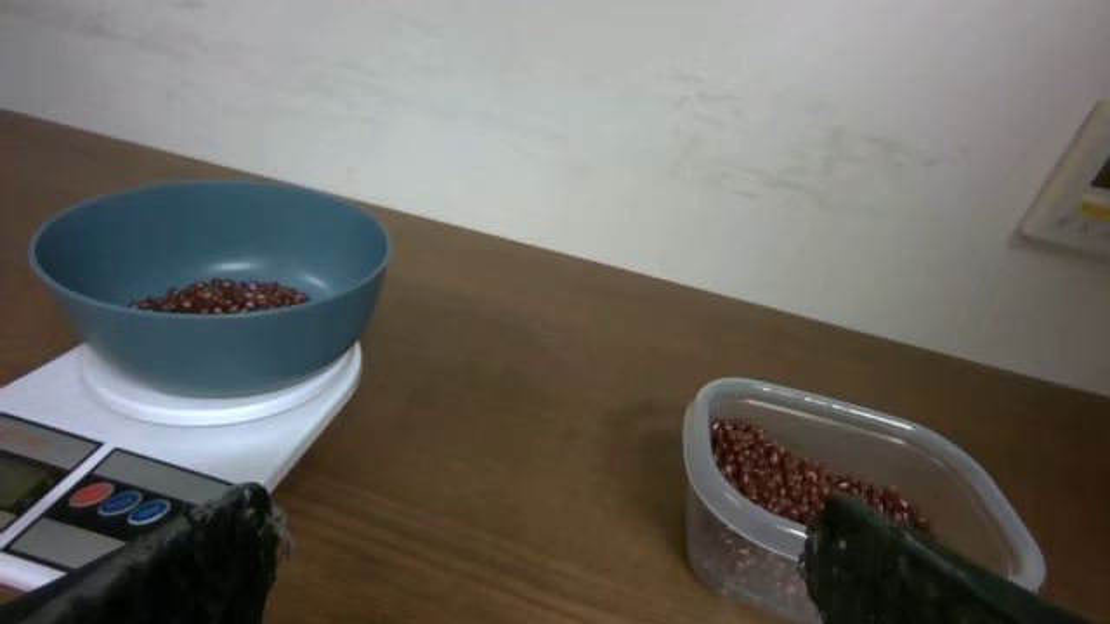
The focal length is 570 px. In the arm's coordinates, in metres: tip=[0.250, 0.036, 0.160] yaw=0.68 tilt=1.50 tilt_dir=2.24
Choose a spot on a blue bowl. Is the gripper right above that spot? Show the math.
Blue bowl: at (148, 240)
Going straight down, the gripper lands: below the image
Gap right in the image ≈ -0.234 m
Gap up in the image ≈ 0.253 m
Image right, in the arm's axes = (cos(yaw), sin(yaw)) = (cos(0.68), sin(0.68)) = (0.778, 0.629)
Image up, in the arm's axes = (-sin(yaw), cos(yaw)) = (-0.629, 0.778)
Move = gap right * image right + gap up * image up = -0.234 * (0.778, 0.629) + 0.253 * (-0.629, 0.778) = (-0.341, 0.050) m
New position = tip + move = (0.250, 0.036) + (-0.341, 0.050) = (-0.091, 0.086) m
Distance to move = sqrt((-0.341)^2 + 0.050^2) = 0.345 m
Lined up (within 0.02 m)? 0.345 >= 0.02, so no
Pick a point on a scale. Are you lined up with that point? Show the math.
Scale: at (122, 451)
Going straight down, the gripper lands: below the image
Gap right in the image ≈ -0.186 m
Gap up in the image ≈ 0.137 m
Image right, in the arm's axes = (cos(yaw), sin(yaw)) = (cos(0.68), sin(0.68)) = (0.778, 0.629)
Image up, in the arm's axes = (-sin(yaw), cos(yaw)) = (-0.629, 0.778)
Move = gap right * image right + gap up * image up = -0.186 * (0.778, 0.629) + 0.137 * (-0.629, 0.778) = (-0.231, -0.010) m
New position = tip + move = (0.250, 0.036) + (-0.231, -0.010) = (0.019, 0.026) m
Distance to move = sqrt((-0.231)^2 + (-0.010)^2) = 0.231 m
Lined up (within 0.02 m)? 0.231 >= 0.02, so no
